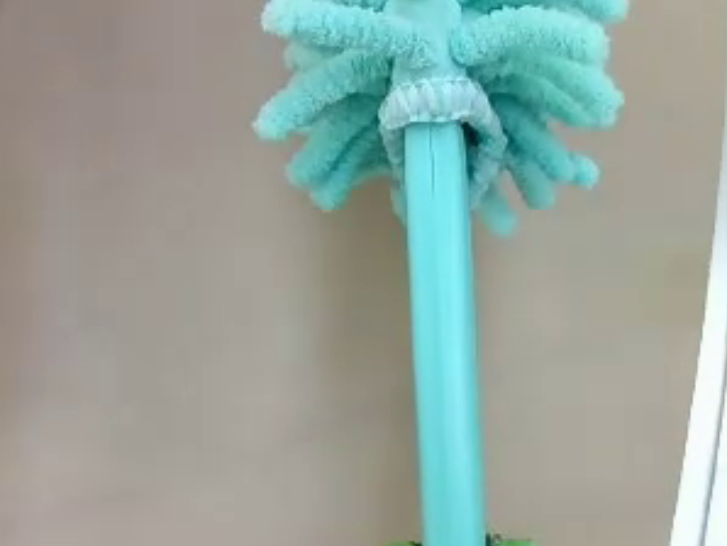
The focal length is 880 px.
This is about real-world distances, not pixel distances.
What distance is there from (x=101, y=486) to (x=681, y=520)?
1.191 feet

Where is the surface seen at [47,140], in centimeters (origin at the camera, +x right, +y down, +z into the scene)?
(-15.9, -6.9, 42.7)

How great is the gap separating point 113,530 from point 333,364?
0.417ft

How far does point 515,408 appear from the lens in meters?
0.402

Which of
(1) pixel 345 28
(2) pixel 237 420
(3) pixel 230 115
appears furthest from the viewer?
(3) pixel 230 115

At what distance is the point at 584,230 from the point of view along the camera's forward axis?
1.394 ft

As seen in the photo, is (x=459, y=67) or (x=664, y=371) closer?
(x=459, y=67)

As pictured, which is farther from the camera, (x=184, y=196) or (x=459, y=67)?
(x=184, y=196)

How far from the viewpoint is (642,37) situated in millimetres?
453

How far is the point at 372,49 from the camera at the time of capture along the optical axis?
13.3 centimetres

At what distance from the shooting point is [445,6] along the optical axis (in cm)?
13.4

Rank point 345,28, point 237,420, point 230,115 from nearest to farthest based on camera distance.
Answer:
point 345,28
point 237,420
point 230,115

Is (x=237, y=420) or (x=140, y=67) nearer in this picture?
(x=237, y=420)

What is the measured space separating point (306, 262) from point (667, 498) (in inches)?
8.06

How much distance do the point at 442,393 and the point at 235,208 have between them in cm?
30.4

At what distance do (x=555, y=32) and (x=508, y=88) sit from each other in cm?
1.3

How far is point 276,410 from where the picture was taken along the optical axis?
0.399 metres

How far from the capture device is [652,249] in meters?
0.424

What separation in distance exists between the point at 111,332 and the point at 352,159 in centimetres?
28.3

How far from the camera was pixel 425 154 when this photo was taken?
13.3 centimetres

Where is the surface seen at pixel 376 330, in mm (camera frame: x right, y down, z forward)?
(6, 26, 409)

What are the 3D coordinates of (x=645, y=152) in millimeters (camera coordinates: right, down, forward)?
(143, -63, 436)

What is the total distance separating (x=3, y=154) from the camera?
0.424 m
